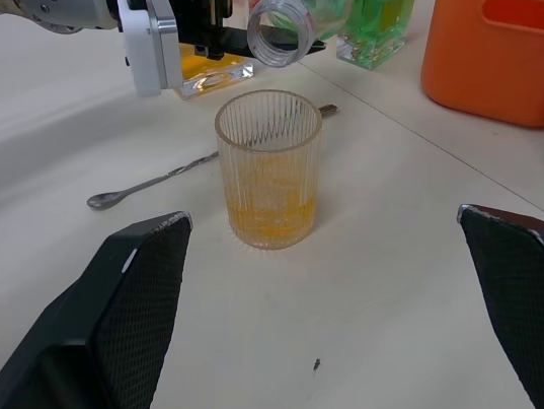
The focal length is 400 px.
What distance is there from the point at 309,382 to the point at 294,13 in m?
0.224

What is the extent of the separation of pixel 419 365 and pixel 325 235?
112 millimetres

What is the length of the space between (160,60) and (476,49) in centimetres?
29.3

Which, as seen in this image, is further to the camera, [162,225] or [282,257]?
[282,257]

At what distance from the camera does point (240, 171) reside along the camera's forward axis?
255 mm

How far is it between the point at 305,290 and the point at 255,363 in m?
0.060

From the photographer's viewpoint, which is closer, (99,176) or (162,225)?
(162,225)

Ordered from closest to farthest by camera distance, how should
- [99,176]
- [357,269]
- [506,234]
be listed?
[506,234] < [357,269] < [99,176]

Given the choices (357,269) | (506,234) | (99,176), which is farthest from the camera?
(99,176)

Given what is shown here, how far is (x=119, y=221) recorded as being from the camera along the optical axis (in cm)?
31.8

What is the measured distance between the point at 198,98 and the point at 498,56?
0.302m

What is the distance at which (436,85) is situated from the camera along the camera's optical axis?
0.405 metres

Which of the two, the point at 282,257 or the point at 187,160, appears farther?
the point at 187,160

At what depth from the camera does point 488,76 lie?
14.52 inches

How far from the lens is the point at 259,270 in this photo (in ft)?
0.946

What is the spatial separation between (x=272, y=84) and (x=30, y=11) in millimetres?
253

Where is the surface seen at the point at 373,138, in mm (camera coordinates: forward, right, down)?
(390, 100, -65)

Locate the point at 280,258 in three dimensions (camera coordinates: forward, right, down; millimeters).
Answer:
(295, 6, 39)

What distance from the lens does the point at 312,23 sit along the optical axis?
0.261 meters

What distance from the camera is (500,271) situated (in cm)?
8.3

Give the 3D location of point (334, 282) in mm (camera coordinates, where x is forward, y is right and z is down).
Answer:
(279, 44, 54)

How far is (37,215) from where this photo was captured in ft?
1.058

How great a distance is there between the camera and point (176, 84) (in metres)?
0.234
